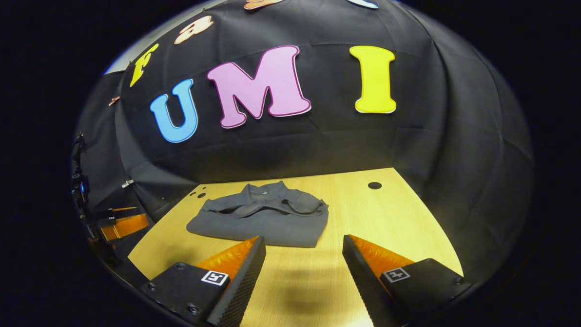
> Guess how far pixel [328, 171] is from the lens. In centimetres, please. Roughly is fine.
~67 cm
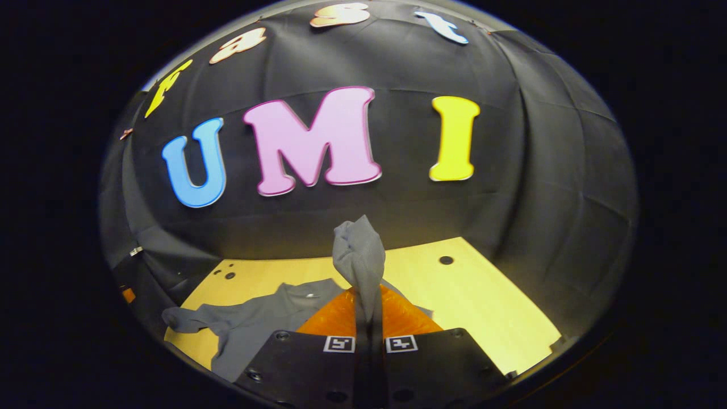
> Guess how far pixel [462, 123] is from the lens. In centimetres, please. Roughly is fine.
~45 cm
